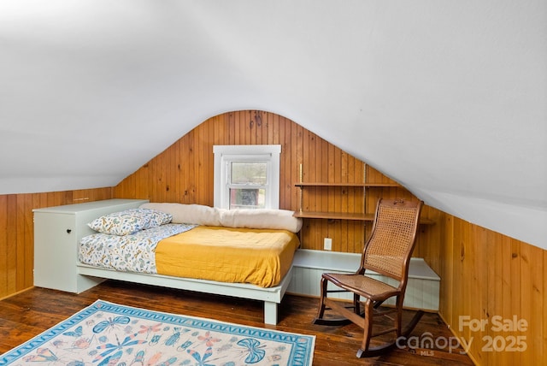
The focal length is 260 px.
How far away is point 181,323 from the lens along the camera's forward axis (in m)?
2.21

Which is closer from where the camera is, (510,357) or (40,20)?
(40,20)

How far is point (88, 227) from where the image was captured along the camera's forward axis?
287 centimetres

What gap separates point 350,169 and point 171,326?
2.37 meters

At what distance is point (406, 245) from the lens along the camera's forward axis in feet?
6.86

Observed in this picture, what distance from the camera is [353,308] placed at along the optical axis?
236 cm

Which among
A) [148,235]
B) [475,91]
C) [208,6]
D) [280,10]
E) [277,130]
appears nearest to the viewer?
[475,91]

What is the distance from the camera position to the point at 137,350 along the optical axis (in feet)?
6.20

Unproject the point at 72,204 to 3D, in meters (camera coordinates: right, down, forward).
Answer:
(-2.49, 0.27, 3.25)

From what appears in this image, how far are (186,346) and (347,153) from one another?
94.9 inches

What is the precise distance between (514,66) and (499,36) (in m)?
0.08

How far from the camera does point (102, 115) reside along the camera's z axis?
7.51 feet

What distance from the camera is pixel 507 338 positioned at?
4.92 feet

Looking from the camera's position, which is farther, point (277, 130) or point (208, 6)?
point (277, 130)

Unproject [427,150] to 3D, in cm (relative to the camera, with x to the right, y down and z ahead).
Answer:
(69, -15, 118)

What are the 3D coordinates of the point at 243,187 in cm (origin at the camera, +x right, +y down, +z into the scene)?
(-40, 6, 346)

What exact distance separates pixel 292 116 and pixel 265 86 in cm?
81

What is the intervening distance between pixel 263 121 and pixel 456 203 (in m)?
2.25

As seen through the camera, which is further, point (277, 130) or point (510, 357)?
point (277, 130)

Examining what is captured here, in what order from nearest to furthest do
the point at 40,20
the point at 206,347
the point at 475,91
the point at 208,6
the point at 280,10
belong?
the point at 475,91
the point at 280,10
the point at 208,6
the point at 40,20
the point at 206,347

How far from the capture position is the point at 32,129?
204 centimetres

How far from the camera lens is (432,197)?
7.07 ft

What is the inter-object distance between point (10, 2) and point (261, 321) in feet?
8.22
